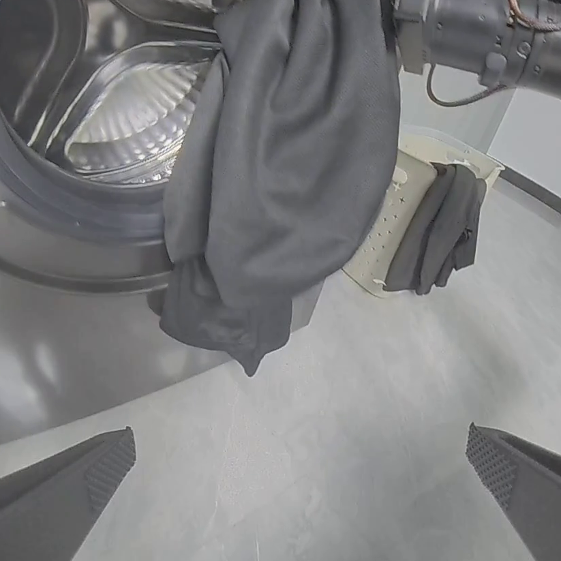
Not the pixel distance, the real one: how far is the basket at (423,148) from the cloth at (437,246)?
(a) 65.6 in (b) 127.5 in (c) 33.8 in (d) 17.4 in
d
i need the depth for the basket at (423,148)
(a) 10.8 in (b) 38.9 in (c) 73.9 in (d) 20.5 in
b
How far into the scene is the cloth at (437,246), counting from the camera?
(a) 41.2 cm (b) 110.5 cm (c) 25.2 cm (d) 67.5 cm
d
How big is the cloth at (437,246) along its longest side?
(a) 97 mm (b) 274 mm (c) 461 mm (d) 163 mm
b
